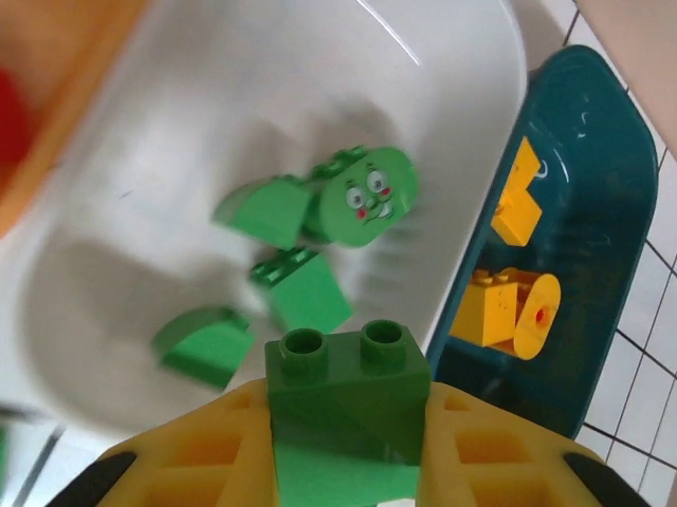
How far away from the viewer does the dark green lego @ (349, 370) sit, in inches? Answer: Approximately 3.2 inches.
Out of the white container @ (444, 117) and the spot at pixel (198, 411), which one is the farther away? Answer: The farther one is the white container @ (444, 117).
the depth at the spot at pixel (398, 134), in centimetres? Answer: Roughly 25.3 centimetres from the viewpoint.
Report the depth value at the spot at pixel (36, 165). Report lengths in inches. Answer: About 4.5 inches from the camera.
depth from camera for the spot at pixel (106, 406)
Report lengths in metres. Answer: I'd estimate 0.191 metres.
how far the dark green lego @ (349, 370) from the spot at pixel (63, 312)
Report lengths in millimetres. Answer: Roughly 154 millimetres in a straight line.
